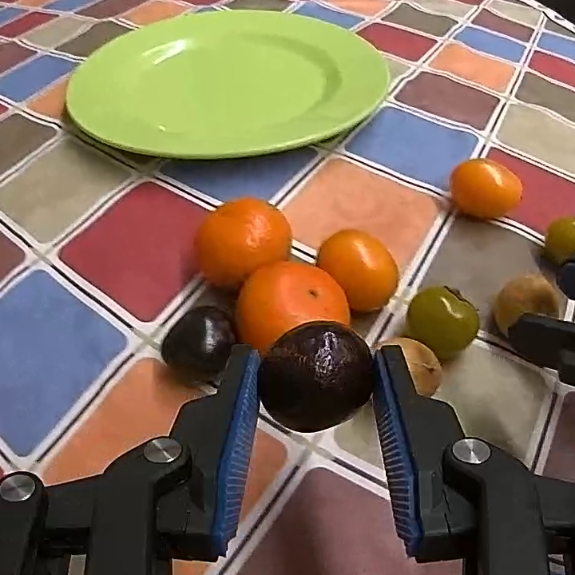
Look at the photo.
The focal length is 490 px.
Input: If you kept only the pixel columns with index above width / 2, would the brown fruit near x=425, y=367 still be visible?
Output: yes
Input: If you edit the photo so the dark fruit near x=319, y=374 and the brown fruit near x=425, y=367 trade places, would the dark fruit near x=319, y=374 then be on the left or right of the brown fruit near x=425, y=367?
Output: right
